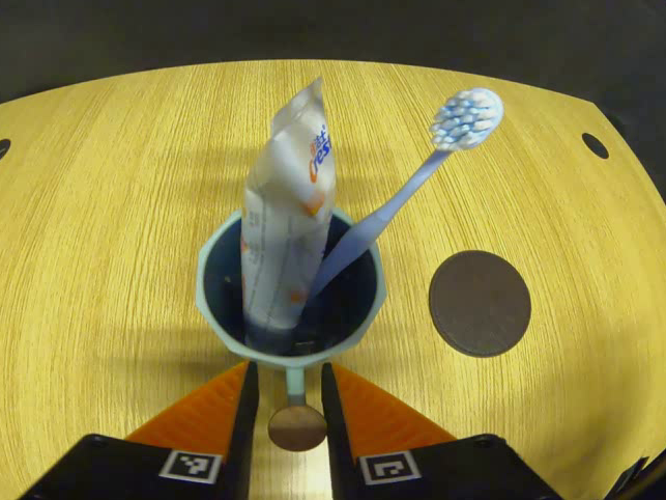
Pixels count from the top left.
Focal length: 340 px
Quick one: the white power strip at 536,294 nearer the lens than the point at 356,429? Can't see any white power strip
